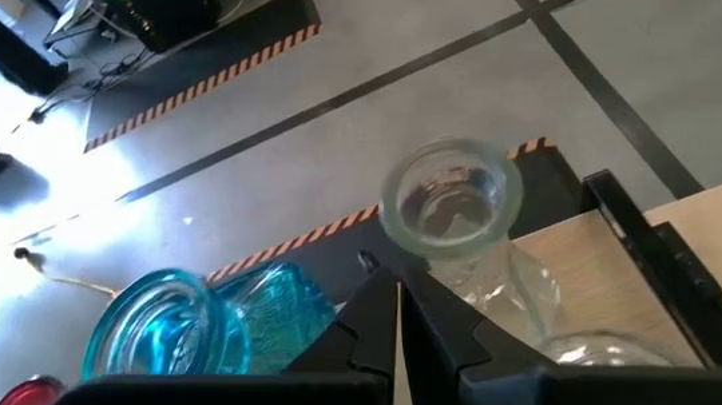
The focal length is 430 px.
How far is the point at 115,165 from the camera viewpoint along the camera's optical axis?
7.194ft

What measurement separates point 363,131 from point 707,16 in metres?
1.244

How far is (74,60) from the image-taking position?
296.8 centimetres

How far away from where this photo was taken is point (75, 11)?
2.926 meters

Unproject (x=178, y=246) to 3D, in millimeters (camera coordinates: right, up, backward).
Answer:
(-745, -180, -1748)

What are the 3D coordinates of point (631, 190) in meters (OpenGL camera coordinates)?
(0.780, 0.035, -1.249)

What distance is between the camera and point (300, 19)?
228.3 cm

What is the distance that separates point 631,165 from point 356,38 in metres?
1.300

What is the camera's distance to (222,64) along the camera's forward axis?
7.589 ft

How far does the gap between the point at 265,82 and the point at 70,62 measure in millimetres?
1856

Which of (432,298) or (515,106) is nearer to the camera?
(432,298)

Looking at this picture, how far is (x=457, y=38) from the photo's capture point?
5.951 feet

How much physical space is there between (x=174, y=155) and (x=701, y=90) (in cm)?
207.7

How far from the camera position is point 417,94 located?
67.97 inches

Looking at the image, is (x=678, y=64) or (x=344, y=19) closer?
(x=678, y=64)

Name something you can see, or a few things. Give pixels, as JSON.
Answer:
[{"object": "clear glass vase", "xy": [455, 222]}]

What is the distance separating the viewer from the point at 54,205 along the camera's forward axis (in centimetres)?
220.8

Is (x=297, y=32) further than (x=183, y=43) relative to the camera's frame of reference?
No
